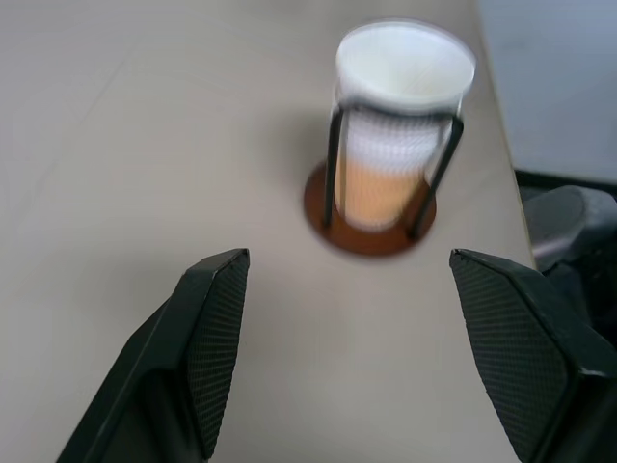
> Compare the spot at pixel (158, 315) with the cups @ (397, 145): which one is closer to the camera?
spot at pixel (158, 315)
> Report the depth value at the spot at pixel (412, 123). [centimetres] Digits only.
20.5
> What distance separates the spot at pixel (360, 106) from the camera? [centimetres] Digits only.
20.8
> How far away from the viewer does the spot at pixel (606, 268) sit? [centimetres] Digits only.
39.6
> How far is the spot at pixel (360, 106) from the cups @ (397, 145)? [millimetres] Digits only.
31
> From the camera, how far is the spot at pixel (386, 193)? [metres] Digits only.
0.254
